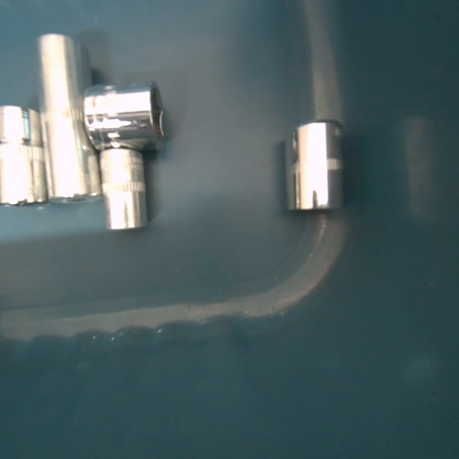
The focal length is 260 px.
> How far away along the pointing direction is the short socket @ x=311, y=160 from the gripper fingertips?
1 inch.
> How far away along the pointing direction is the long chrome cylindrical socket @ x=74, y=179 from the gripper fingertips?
1 inch.
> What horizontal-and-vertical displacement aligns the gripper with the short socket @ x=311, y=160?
1 inch to the right; 3 inches up.
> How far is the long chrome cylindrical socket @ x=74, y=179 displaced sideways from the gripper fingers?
2 inches to the left.
